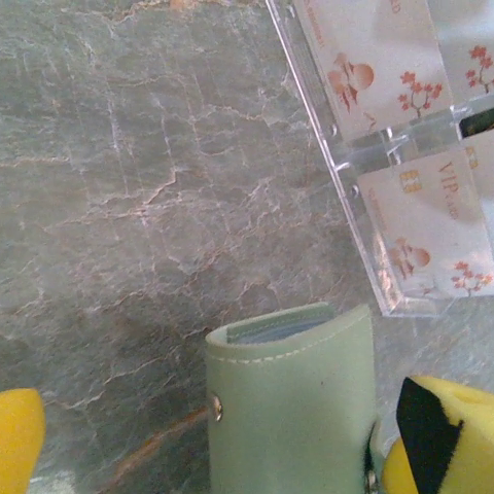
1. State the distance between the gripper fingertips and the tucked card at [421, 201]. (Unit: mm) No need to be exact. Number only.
174
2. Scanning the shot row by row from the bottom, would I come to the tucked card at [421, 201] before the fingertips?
no
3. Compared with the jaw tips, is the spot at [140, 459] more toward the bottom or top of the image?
bottom
